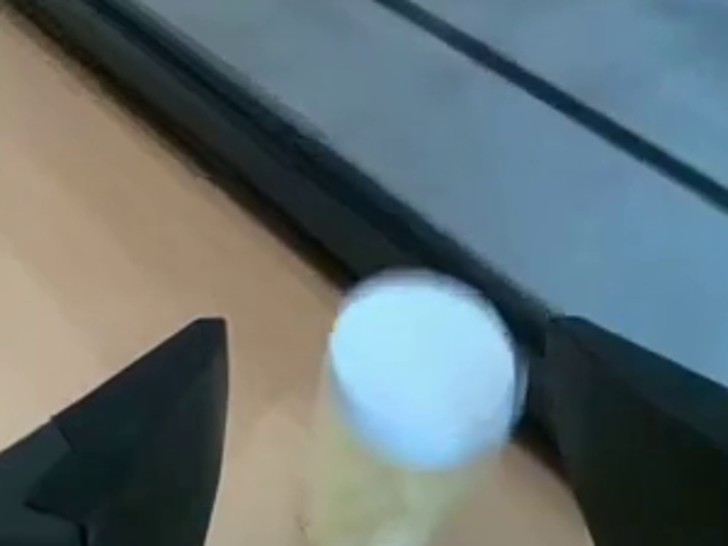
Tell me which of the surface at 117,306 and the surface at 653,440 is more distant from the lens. surface at 117,306
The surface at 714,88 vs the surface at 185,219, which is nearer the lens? surface at 185,219
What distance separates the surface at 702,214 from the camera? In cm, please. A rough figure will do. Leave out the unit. 147
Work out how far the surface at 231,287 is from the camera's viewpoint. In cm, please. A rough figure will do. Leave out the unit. 19
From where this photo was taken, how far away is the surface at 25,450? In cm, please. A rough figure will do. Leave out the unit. 7
